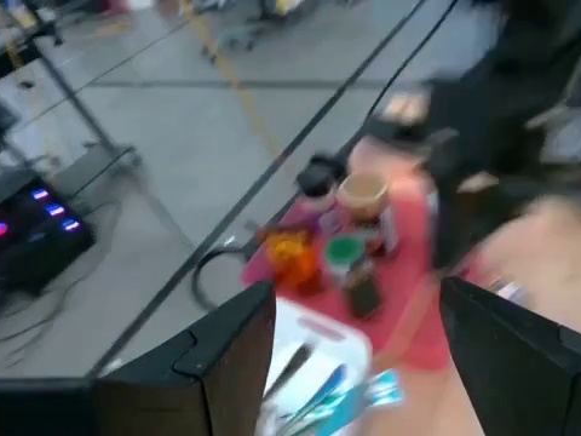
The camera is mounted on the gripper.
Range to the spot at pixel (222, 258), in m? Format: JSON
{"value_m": 1.865}
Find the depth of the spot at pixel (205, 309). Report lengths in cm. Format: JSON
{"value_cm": 168.0}
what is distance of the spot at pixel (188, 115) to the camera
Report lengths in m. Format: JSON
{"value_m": 3.206}
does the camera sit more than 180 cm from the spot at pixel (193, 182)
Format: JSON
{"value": true}
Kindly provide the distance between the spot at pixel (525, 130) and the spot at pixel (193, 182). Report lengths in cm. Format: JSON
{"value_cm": 236.8}
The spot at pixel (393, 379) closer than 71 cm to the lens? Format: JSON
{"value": true}
